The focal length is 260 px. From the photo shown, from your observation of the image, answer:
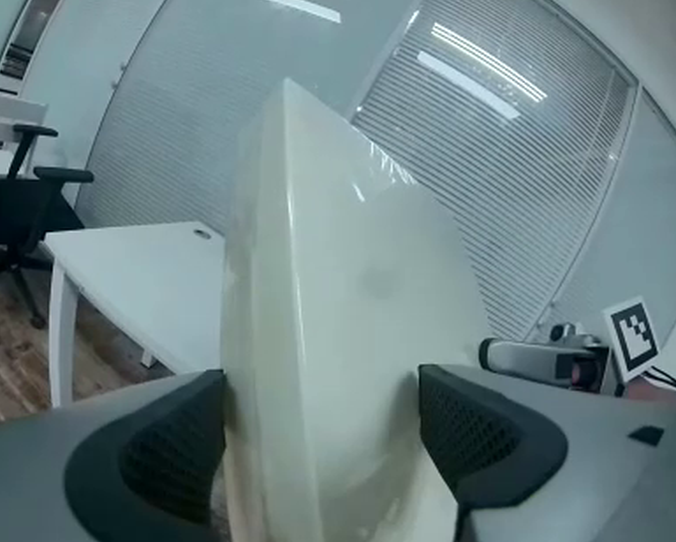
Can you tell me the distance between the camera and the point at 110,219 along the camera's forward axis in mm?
978

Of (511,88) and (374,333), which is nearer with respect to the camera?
(374,333)

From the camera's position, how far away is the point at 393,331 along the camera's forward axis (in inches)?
4.26

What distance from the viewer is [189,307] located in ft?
1.680

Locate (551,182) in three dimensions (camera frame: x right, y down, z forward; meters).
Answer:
(0.845, -0.325, 0.857)

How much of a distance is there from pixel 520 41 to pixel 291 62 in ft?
3.055

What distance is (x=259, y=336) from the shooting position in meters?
0.083

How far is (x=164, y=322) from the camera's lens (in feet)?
1.413

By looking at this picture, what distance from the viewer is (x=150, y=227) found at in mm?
684

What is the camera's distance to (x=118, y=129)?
87.1cm

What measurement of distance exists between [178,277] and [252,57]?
861 millimetres

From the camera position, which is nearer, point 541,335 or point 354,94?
point 354,94

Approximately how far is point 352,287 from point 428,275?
0.056m

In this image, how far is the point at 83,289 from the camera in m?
0.382

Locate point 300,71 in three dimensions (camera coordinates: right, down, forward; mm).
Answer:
(-130, -726, 802)

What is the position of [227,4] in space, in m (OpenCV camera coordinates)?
(-0.442, -1.093, 0.722)

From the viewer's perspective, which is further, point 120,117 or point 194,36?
point 120,117

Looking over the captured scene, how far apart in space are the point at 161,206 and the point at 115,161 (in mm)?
352

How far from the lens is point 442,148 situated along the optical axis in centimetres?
85.5

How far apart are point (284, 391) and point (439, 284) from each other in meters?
0.102

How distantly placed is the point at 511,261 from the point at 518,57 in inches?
32.12
